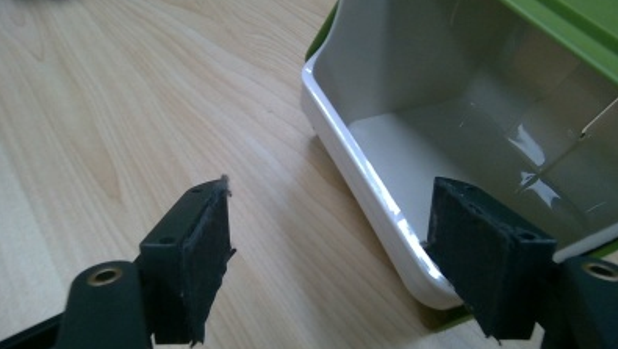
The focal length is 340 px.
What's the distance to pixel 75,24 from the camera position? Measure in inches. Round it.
about 10 inches
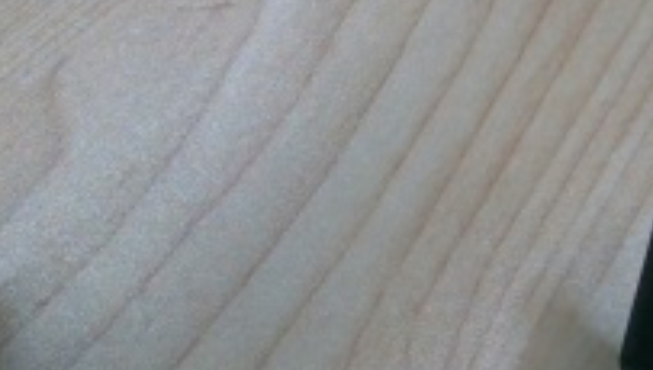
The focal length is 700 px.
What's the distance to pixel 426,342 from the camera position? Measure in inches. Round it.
about 4 inches
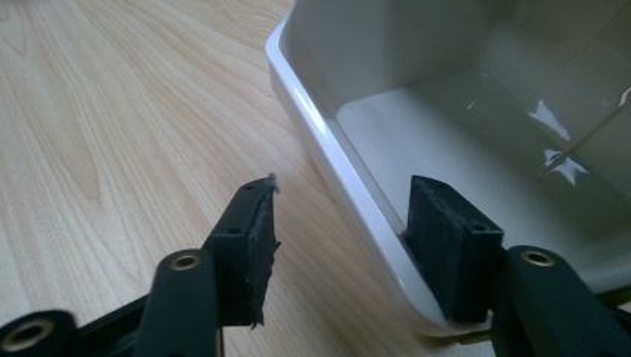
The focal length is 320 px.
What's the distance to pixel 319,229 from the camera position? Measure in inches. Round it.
about 6 inches
